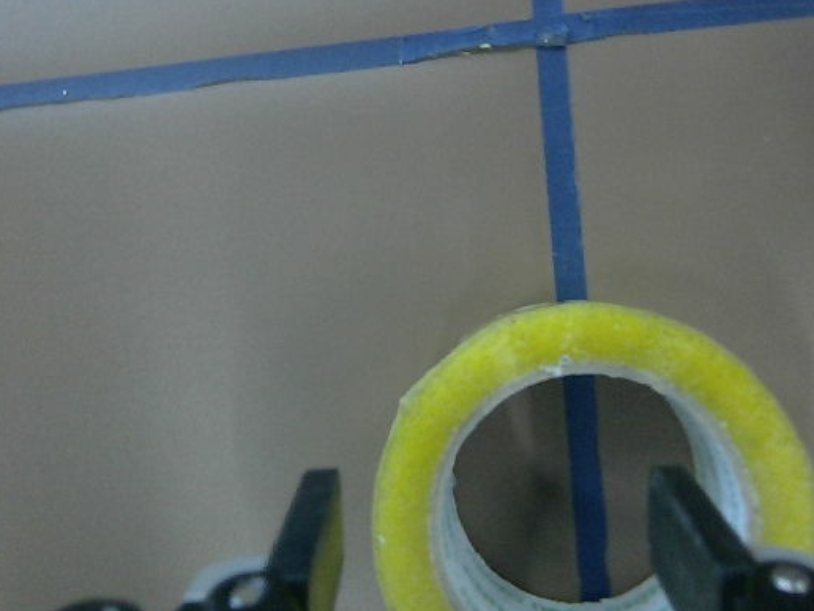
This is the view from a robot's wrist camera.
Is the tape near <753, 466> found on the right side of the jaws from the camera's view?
yes
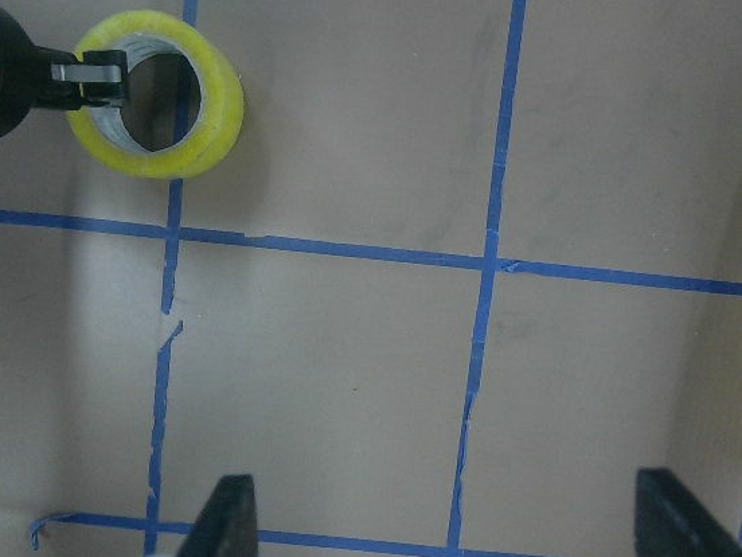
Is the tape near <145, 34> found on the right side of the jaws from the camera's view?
no
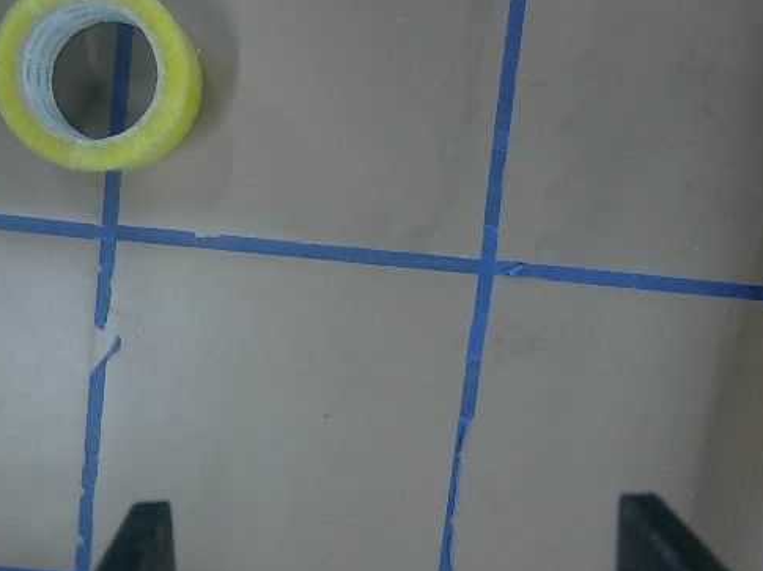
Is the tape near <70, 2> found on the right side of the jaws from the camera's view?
no
